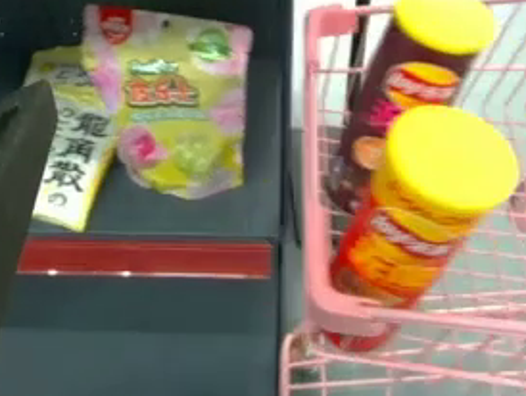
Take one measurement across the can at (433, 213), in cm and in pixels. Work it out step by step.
True size ~ 5.8 cm
Edges: (368, 186), (471, 230)
Apparent size = sqrt((471 - 368)**2 + (230 - 186)**2) = 112 px
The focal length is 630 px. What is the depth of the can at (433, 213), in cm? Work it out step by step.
Depth = focal length * true size / apparent size = 630 * 5.8 / 112 = 32.6 cm
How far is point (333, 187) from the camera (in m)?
0.547
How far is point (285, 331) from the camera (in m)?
1.030
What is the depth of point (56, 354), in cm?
98.3
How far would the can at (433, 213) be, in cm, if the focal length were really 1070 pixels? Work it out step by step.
Depth = focal length * true size / apparent size = 1070 * 5.8 / 112 = 55.4 cm
